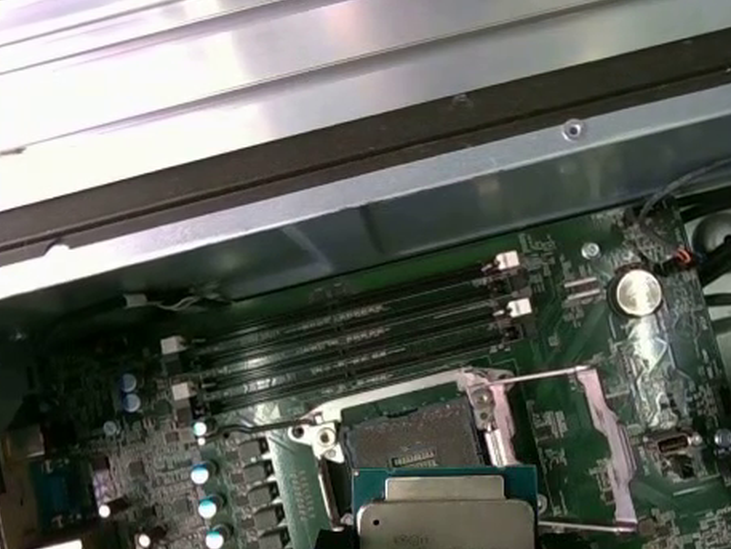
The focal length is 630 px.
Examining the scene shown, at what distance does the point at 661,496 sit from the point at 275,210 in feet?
0.73

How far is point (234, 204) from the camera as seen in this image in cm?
14.0

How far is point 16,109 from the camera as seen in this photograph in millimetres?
332

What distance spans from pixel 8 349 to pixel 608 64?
22.5 centimetres

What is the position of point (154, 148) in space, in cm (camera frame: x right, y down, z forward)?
(-10.3, -6.2, 32.2)

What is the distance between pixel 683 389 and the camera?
26.7 cm

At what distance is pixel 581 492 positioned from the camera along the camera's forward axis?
26.6cm

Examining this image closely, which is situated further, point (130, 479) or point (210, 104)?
point (210, 104)

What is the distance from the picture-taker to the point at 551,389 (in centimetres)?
27.3

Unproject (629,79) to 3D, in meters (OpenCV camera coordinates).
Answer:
(0.057, -0.042, 0.135)

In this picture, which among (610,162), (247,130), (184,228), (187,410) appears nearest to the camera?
(184,228)

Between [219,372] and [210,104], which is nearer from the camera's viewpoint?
[219,372]

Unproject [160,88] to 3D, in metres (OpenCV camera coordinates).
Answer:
(-0.101, -0.092, 0.327)

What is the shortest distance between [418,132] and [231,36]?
223 mm

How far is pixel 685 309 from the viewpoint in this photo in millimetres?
271

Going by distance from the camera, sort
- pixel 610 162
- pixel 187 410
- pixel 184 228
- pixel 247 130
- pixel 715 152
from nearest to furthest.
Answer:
1. pixel 184 228
2. pixel 610 162
3. pixel 715 152
4. pixel 187 410
5. pixel 247 130

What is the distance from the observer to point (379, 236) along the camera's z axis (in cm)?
22.2

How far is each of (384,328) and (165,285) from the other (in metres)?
0.09

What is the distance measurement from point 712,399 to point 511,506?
16.9cm

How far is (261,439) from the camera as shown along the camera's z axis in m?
0.28

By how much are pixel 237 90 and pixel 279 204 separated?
20.4cm

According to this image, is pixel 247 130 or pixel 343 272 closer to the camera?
pixel 343 272

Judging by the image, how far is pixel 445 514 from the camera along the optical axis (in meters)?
0.15
